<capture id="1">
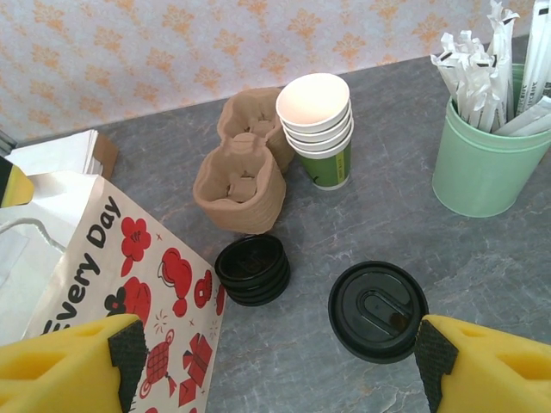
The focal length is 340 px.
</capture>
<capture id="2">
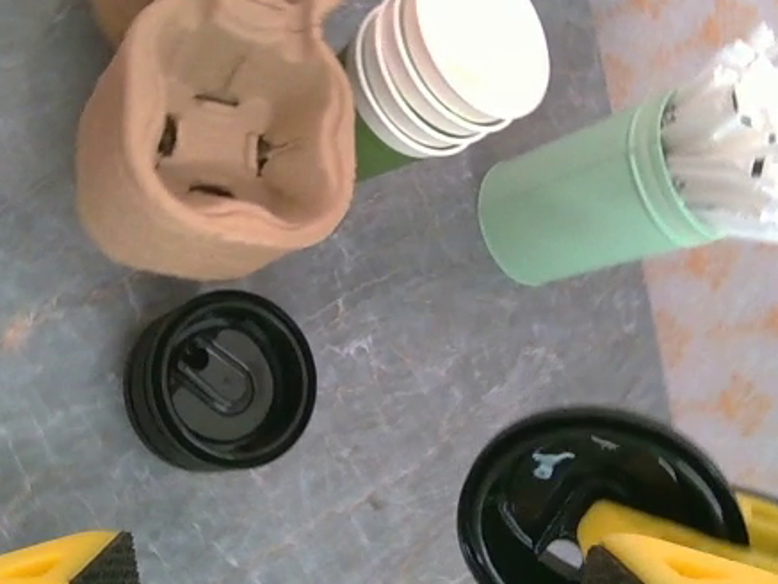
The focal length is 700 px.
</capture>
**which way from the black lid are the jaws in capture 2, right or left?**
right

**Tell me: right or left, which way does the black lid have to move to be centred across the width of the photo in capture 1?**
left

